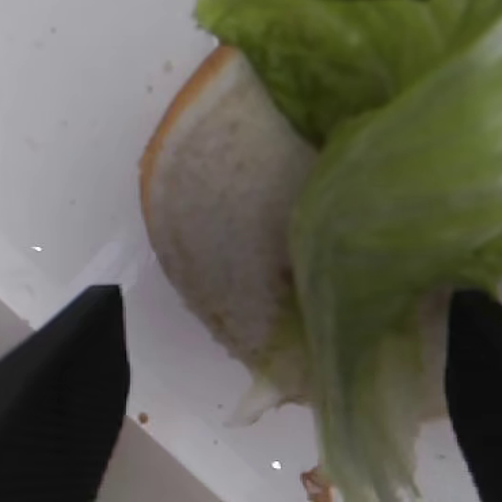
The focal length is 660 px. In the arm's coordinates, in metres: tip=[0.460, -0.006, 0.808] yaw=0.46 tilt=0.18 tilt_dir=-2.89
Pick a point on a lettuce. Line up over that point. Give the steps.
Lettuce: pixel (448, 151)
Spot straight below the gripper: (304, 282)
Error right in the picture ≈ 0.024 m
Error up in the picture ≈ 0.042 m
Picture right, in the arm's axes = (cos(yaw), sin(yaw)) = (cos(0.46), sin(0.46)) = (0.896, 0.444)
Picture up, in the arm's axes = (-sin(yaw), cos(yaw)) = (-0.444, 0.896)
Move = error right * picture right + error up * picture up = 0.024 * (0.896, 0.444) + 0.042 * (-0.444, 0.896) = (0.003, 0.048) m
Goal = tip + move = (0.460, -0.006) + (0.003, 0.048) = (0.463, 0.042) m
Length of the move = sqrt(0.003^2 + 0.048^2) = 0.048 m
Lined up before moving (within 0.02 m)? 0.048 >= 0.02, so no
